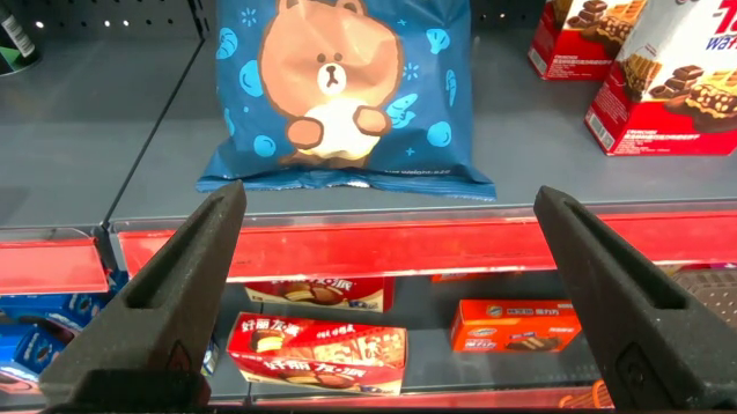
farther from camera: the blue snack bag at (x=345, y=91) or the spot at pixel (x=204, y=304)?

blue snack bag at (x=345, y=91)

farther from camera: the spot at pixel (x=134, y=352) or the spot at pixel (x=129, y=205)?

spot at pixel (x=129, y=205)

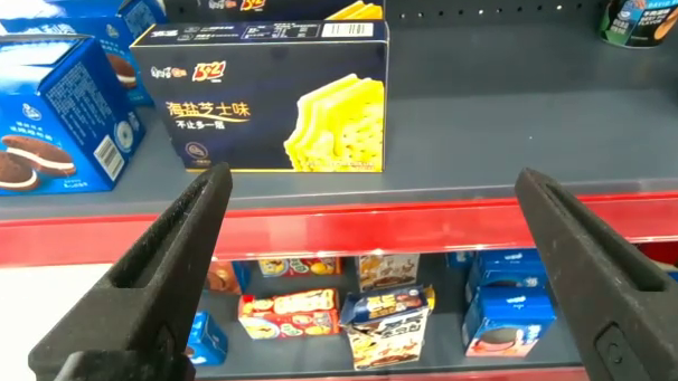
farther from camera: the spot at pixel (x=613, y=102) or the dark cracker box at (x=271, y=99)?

spot at pixel (x=613, y=102)

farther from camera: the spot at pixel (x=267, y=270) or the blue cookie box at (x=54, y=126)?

spot at pixel (x=267, y=270)

